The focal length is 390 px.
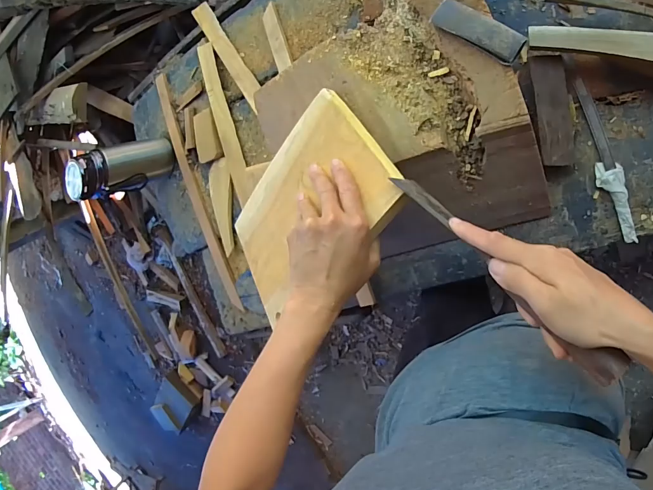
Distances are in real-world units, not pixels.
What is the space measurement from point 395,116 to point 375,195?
11.2 centimetres

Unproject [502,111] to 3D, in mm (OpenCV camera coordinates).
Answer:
(179, -149, 369)

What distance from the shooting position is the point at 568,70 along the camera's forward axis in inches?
17.35

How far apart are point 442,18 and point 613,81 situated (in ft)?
0.95

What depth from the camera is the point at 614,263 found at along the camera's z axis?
3.146 feet

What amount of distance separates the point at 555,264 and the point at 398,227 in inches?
15.62

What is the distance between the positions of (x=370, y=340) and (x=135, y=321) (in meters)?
0.99

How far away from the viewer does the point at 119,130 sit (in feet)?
5.09

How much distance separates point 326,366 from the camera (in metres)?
1.61

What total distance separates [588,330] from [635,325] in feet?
0.12

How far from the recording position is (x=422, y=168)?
1.474 ft

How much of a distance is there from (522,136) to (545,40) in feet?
0.49

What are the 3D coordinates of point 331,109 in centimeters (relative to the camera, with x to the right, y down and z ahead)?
(0.0, -15.3, 42.4)

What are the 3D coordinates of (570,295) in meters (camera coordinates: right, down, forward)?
(0.161, 0.030, 0.221)

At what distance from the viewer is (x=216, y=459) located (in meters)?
0.30

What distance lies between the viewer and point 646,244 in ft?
2.88

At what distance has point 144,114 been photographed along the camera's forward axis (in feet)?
2.72

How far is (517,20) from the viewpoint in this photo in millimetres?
452
